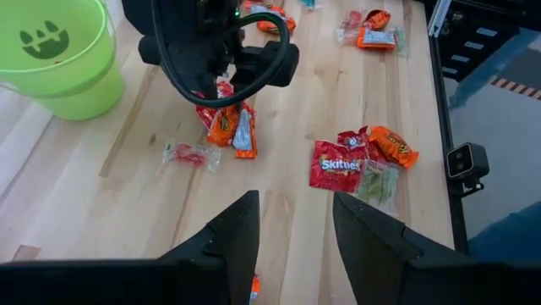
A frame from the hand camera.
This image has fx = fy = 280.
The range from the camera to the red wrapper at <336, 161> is 39.5 cm.
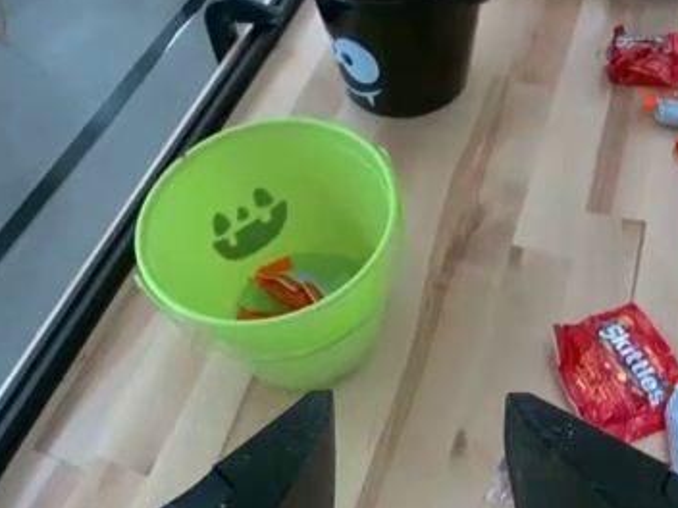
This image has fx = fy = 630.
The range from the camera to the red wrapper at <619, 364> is 38.5 cm.
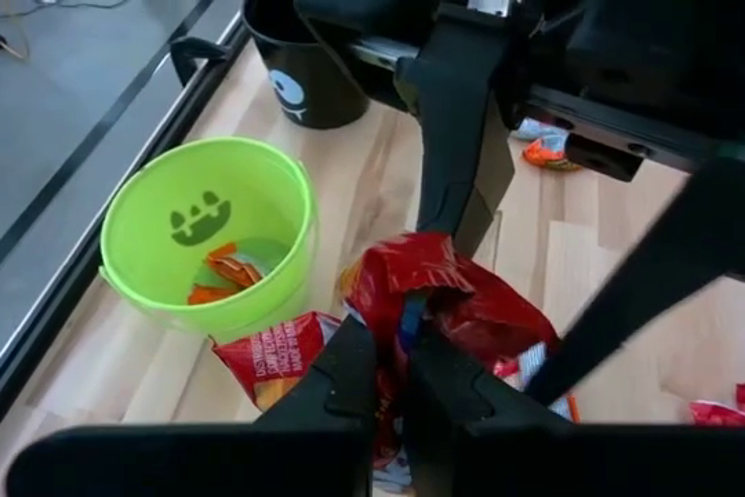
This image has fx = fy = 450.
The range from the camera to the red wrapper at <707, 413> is 31.3 cm.
